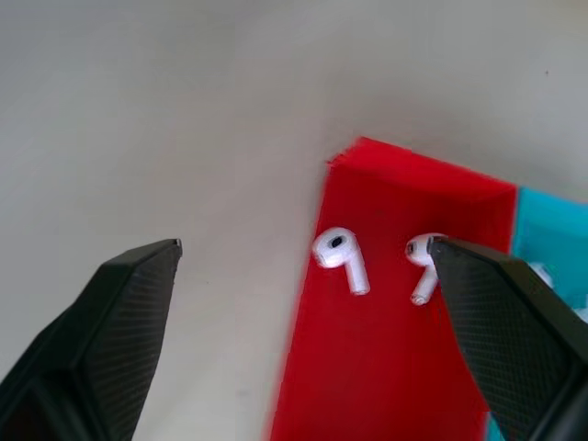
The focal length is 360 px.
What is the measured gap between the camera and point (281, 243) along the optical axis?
19.7 cm

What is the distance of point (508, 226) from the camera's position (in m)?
0.185

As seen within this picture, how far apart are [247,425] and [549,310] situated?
15.6 centimetres

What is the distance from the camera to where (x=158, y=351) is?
0.087 metres

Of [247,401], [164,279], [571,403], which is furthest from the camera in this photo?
[247,401]

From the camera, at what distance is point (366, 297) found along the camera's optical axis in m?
0.199

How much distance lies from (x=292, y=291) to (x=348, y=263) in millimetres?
34

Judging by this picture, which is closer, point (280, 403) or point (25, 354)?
point (25, 354)

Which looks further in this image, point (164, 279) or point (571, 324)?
point (164, 279)

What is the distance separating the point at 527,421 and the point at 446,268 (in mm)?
39

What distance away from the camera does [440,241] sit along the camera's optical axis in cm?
9.9

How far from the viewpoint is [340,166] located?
0.208 metres

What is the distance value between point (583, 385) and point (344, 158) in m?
0.159

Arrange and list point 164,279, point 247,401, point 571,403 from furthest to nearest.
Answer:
1. point 247,401
2. point 164,279
3. point 571,403

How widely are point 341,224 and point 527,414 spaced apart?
0.144 metres

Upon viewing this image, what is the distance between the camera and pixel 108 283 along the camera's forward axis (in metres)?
0.069

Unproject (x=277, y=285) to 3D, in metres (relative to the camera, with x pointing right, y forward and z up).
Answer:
(-0.006, 0.193, -0.035)

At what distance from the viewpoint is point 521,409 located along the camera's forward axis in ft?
0.213

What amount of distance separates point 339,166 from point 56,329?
0.170m

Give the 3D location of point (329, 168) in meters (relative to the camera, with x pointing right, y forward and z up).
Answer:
(0.023, 0.207, 0.030)

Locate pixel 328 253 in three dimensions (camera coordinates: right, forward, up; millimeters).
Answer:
(21, 193, -17)

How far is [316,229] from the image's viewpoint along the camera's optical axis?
0.662ft

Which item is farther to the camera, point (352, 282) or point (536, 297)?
point (352, 282)
